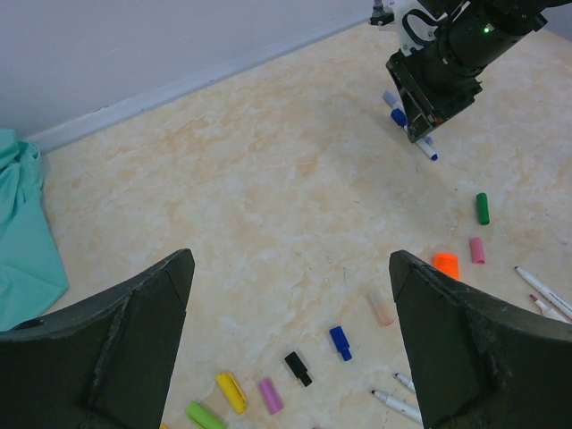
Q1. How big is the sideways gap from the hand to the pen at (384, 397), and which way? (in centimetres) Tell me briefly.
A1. For the pen at (384, 397): 8.8 centimetres right.

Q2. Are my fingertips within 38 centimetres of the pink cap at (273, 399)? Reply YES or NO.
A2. YES

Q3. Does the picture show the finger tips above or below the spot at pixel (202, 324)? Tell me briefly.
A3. The finger tips appear above the spot at pixel (202, 324) in the picture.

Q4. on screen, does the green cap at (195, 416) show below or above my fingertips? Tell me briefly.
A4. The green cap at (195, 416) appears below the fingertips in the picture.

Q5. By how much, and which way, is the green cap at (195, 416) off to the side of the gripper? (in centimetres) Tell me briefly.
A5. Approximately 9.1 centimetres left.

